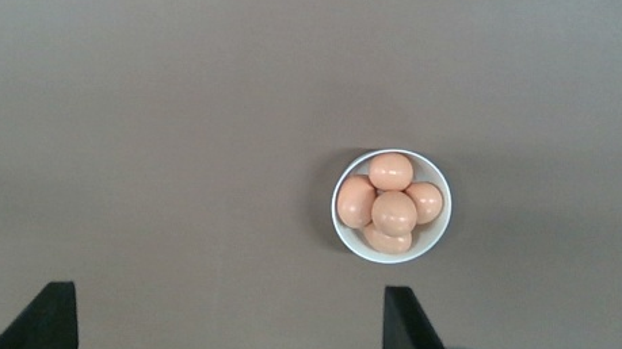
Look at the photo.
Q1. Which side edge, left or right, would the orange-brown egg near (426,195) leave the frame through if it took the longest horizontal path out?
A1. Left.

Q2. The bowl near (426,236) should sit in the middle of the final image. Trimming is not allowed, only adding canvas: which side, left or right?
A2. Right.

